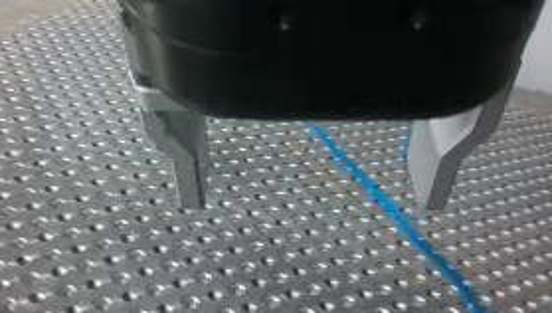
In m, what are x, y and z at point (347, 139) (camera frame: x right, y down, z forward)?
(0.060, -0.014, 0.509)

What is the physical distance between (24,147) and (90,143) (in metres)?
0.043

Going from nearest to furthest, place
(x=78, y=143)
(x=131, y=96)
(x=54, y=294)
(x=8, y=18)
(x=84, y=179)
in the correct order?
(x=54, y=294), (x=84, y=179), (x=78, y=143), (x=131, y=96), (x=8, y=18)

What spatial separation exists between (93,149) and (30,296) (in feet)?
0.457

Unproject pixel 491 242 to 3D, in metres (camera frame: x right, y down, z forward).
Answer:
(0.151, 0.060, 0.427)

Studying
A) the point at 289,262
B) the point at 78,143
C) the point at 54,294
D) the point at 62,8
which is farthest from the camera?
the point at 62,8

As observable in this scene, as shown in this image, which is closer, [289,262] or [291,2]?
[291,2]

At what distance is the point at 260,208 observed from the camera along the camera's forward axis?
1.315 feet

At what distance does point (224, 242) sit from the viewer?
14.37 inches

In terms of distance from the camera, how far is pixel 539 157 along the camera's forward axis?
0.558m

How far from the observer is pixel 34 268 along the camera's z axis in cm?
31.5

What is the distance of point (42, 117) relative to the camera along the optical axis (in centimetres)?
43.8

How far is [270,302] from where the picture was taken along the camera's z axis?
1.104ft

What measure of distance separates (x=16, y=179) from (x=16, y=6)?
0.287m

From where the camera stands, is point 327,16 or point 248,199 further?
point 248,199

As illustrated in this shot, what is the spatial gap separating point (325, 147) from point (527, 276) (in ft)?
0.575

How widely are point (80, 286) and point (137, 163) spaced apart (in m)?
0.122

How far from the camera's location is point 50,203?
1.187 feet

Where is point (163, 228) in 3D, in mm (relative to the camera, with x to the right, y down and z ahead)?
(-68, 44, 363)

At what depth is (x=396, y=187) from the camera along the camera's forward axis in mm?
463

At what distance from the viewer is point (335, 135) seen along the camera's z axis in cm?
50.9

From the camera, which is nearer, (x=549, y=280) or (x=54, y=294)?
(x=54, y=294)

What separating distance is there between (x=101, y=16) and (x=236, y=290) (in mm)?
386
